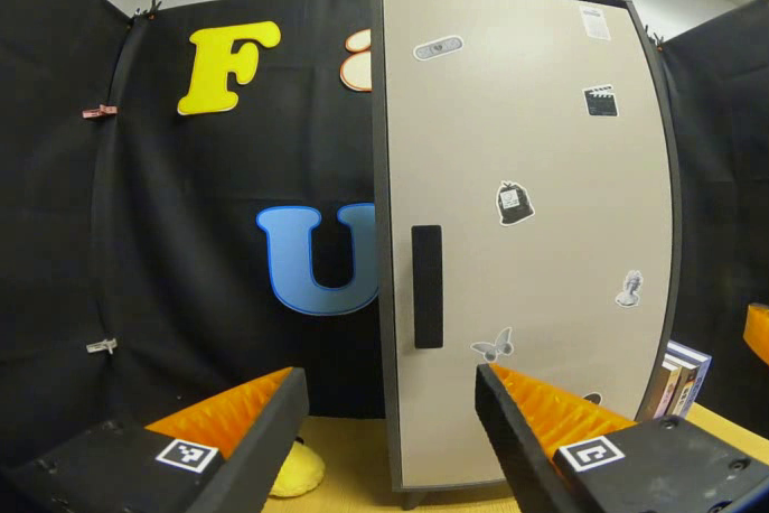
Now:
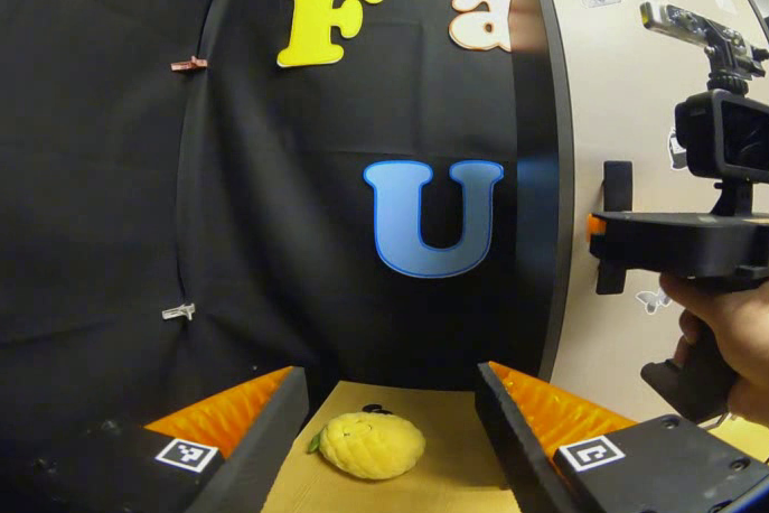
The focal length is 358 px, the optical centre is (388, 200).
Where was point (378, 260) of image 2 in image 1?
[275, 299]
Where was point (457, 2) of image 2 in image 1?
[350, 43]
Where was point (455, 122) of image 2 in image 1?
[343, 166]
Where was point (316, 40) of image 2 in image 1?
[213, 87]
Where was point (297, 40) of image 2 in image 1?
[196, 87]
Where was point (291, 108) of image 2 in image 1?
[191, 154]
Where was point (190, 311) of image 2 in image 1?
[112, 346]
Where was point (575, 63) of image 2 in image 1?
[398, 118]
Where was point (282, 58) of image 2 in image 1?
[182, 106]
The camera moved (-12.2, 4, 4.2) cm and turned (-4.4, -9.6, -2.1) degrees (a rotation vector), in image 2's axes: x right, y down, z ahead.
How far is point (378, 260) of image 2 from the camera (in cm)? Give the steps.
Match in image 1: (275, 299)
Lens distortion: too large to triangulate
Depth ≈ 80.0 cm
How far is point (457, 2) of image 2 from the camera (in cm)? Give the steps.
Match in image 1: (350, 43)
Lens distortion: too large to triangulate
Depth ≈ 79.6 cm
